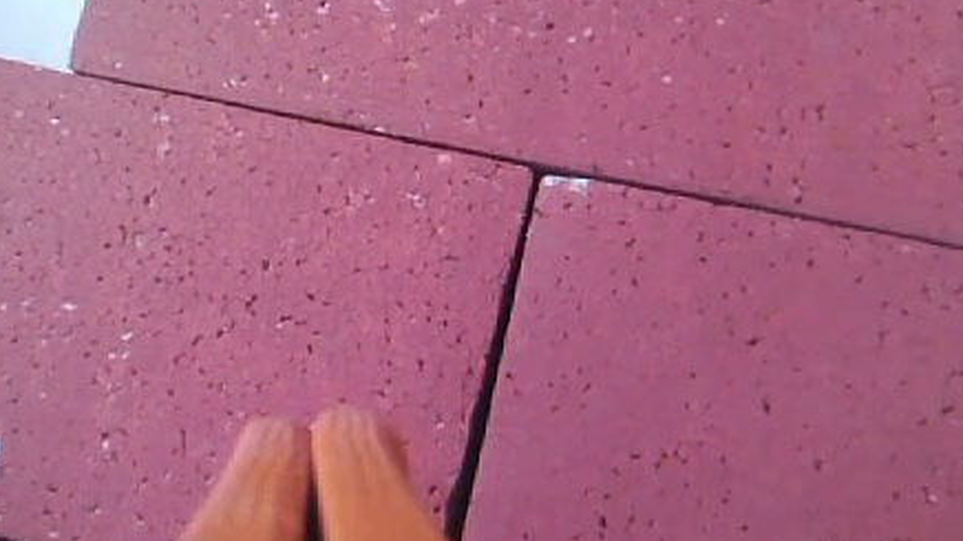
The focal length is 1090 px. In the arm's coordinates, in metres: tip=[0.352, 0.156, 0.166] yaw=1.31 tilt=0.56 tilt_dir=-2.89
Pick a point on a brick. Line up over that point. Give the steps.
Brick: at (754, 486)
Going straight down, the gripper lands at: (477, 419)
Error right in the image ≈ 0.059 m
Error up in the image ≈ -0.012 m
Image right, in the arm's axes = (cos(yaw), sin(yaw)) = (cos(1.31), sin(1.31)) = (0.258, 0.966)
Image up, in the arm's axes = (-sin(yaw), cos(yaw)) = (-0.966, 0.258)
Move = error right × image right + error up × image up = 0.059 × (0.258, 0.966) + (-0.012) × (-0.966, 0.258) = (0.027, 0.054) m
Target = tip + move = (0.352, 0.156) + (0.027, 0.054) = (0.379, 0.210) m
Distance to move = √(0.027² + 0.054²) = 0.060 m
Already lined up (within 0.02 m)? 0.060 ≥ 0.02, so no
